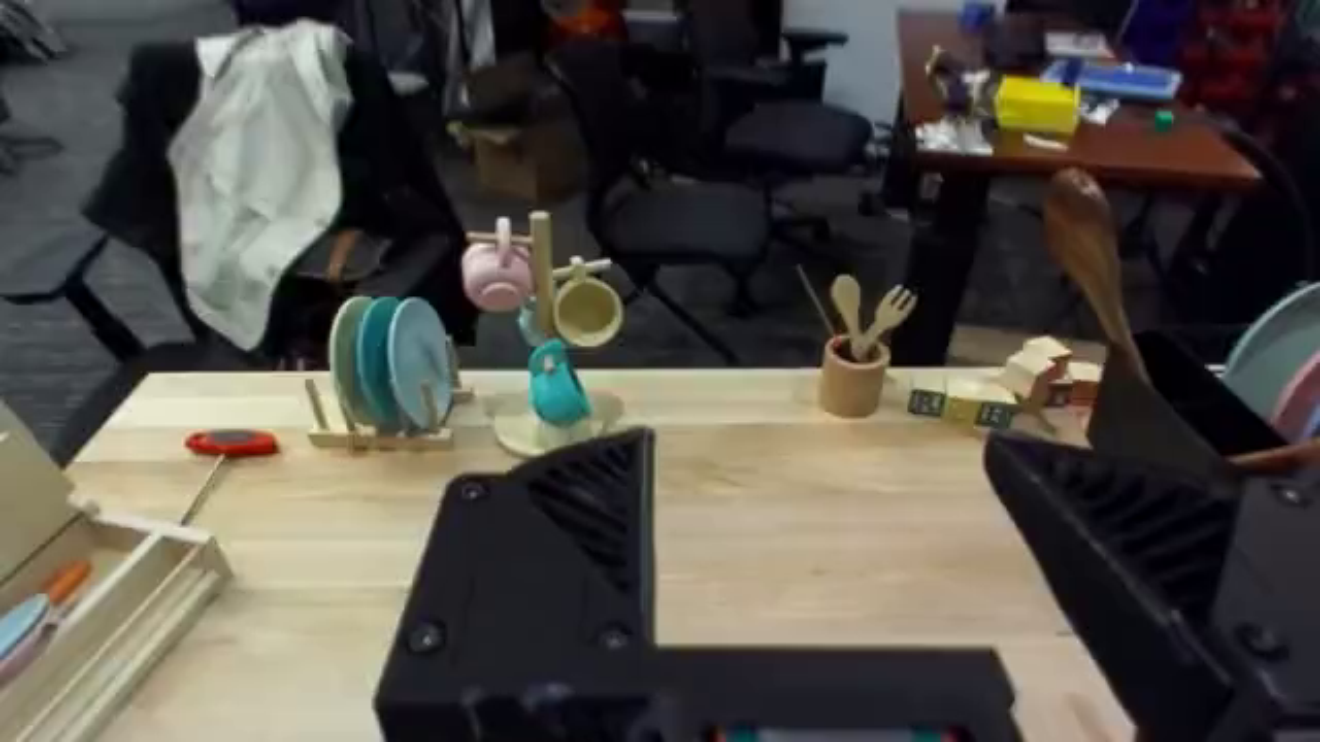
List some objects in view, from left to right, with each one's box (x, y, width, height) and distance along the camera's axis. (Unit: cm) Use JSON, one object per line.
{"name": "wooden drawer box", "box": [0, 404, 231, 338], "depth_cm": 53.4}
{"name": "red screwdriver", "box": [179, 429, 99, 97], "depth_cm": 67.3}
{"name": "plate", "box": [328, 297, 43, 128], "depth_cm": 63.3}
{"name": "plate", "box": [355, 297, 45, 134], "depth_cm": 62.4}
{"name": "plate", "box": [388, 297, 66, 132], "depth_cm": 68.0}
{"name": "pink mug", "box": [462, 218, 72, 95], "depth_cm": 59.5}
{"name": "teal mug", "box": [528, 340, 64, 87], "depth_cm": 61.9}
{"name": "yellow mug", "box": [553, 258, 70, 90], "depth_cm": 62.8}
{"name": "wooden utensil cup", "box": [819, 336, 72, 82], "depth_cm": 70.2}
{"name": "wooden spoon", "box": [831, 274, 33, 89], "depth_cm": 70.7}
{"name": "wooden block", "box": [908, 387, 39, 31], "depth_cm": 71.1}
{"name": "wooden block", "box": [945, 379, 41, 46], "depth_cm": 69.8}
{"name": "yellow box", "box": [994, 76, 87, 58], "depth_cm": 170.6}
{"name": "wooden block", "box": [1023, 336, 49, 45], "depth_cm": 71.1}
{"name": "wooden spoon", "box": [1044, 169, 105, 214], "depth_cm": 57.5}
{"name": "wooden block", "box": [1046, 379, 26, 29], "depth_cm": 72.4}
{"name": "wooden block", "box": [1068, 361, 35, 45], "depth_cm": 72.7}
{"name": "plate", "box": [1223, 284, 97, 134], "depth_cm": 59.5}
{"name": "plate", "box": [1273, 352, 47, 91], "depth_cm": 55.3}

